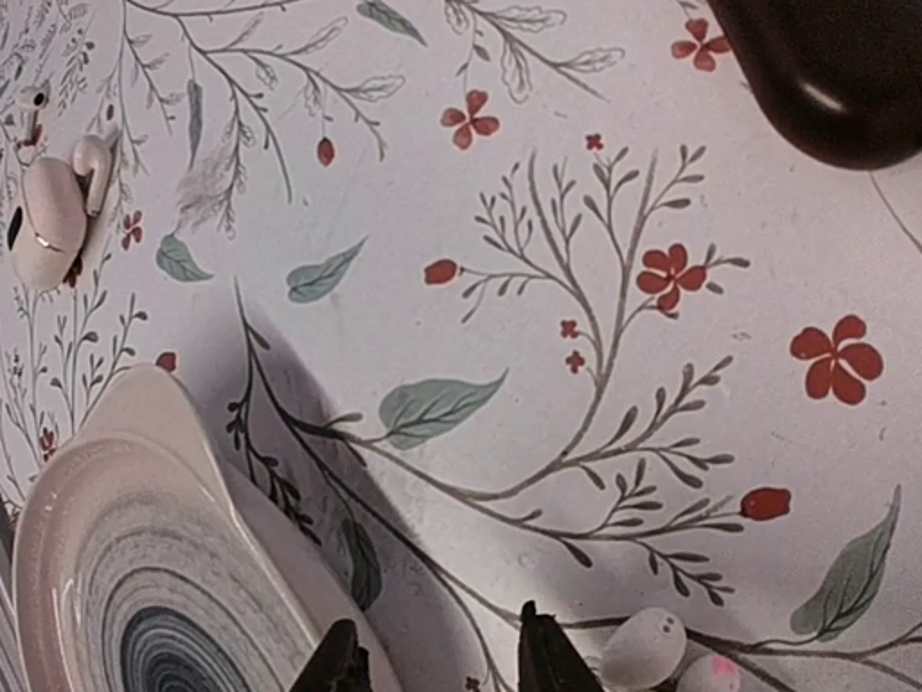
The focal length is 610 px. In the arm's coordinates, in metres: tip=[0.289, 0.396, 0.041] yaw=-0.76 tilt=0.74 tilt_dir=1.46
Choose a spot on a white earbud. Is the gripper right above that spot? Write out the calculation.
White earbud: at (647, 646)
Going straight down, the gripper lands at: (513, 593)
Gap right in the picture ≈ 0.030 m
Gap up in the picture ≈ -0.008 m
Picture right, in the arm's axes = (cos(yaw), sin(yaw)) = (cos(-0.76), sin(-0.76)) = (0.725, -0.689)
Picture up, in the arm's axes = (-sin(yaw), cos(yaw)) = (0.689, 0.725)
Move = gap right · picture right + gap up · picture up = 0.030 · (0.725, -0.689) + (-0.008) · (0.689, 0.725) = (0.016, -0.026) m
New position = tip + move = (0.289, 0.396) + (0.016, -0.026) = (0.305, 0.370) m
Length of the move = √(0.016² + (-0.026)²) = 0.031 m
Lined up (within 0.02 m)? 0.031 ≥ 0.02, so no
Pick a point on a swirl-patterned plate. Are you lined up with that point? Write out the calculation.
Swirl-patterned plate: at (124, 619)
Going straight down, the gripper lands at: (513, 593)
Gap right in the picture ≈ -0.132 m
Gap up in the picture ≈ -0.031 m
Picture right, in the arm's axes = (cos(yaw), sin(yaw)) = (cos(-0.76), sin(-0.76)) = (0.725, -0.689)
Picture up, in the arm's axes = (-sin(yaw), cos(yaw)) = (0.689, 0.725)
Move = gap right · picture right + gap up · picture up = -0.132 · (0.725, -0.689) + (-0.031) · (0.689, 0.725) = (-0.117, 0.068) m
New position = tip + move = (0.289, 0.396) + (-0.117, 0.068) = (0.172, 0.464) m
Length of the move = √((-0.117)² + 0.068²) = 0.135 m
Lined up (within 0.02 m)? 0.135 ≥ 0.02, so no
